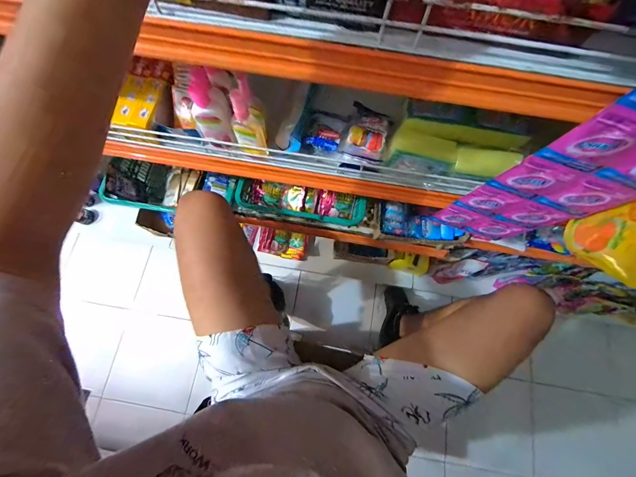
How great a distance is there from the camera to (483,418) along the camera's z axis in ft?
3.497

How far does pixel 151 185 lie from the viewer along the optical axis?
75.6 cm

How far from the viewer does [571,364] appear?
1170mm

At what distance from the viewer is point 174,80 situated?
1.528 ft

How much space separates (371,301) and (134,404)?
3.021 ft

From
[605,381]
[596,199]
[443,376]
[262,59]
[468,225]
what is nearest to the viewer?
[262,59]

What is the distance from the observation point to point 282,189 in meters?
0.695

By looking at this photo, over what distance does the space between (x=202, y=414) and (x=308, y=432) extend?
133mm

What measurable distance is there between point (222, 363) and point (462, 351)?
411mm

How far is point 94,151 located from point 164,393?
1.091 m

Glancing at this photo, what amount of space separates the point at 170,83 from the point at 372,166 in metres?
0.379

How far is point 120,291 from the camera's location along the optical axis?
3.396ft

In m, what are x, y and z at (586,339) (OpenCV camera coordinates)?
(1.138, 0.429, 1.148)

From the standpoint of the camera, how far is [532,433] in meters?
0.903

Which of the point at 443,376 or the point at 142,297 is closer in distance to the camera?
the point at 443,376

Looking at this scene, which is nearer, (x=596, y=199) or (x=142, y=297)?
(x=596, y=199)

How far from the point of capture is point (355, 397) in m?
0.466

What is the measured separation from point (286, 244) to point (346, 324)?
387 millimetres

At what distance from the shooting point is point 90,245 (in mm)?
1004

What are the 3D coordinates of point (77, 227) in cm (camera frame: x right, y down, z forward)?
(-87.6, -4.2, 98.6)

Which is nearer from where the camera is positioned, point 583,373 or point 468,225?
point 468,225

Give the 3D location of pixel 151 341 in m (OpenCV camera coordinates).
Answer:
(-0.632, 0.389, 1.025)

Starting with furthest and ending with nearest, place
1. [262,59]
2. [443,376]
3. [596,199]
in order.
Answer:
[443,376] → [596,199] → [262,59]
